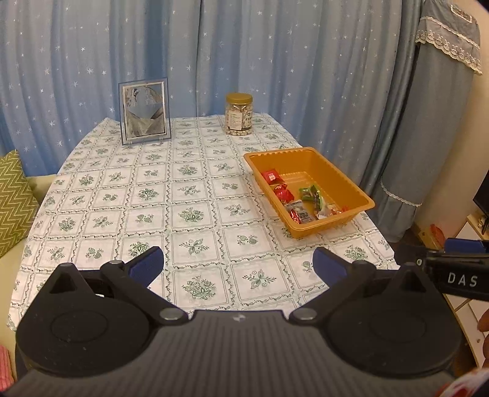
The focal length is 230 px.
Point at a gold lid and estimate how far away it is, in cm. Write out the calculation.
Location: (239, 99)
Endpoints: (225, 97), (252, 99)
Size in pixels = √((252 - 225)² + (99 - 97)²) = 27 px
Real size ≈ 9.3 cm
Depth = focal length × real size / size in pixels = 230 × 9.3 / 27 = 79.2 cm
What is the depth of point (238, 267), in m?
0.383
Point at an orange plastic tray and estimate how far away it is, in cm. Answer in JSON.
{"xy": [364, 198], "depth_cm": 45.0}
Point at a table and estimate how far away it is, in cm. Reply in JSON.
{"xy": [153, 198], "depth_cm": 51.4}
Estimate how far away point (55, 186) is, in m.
0.518
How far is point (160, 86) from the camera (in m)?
0.685
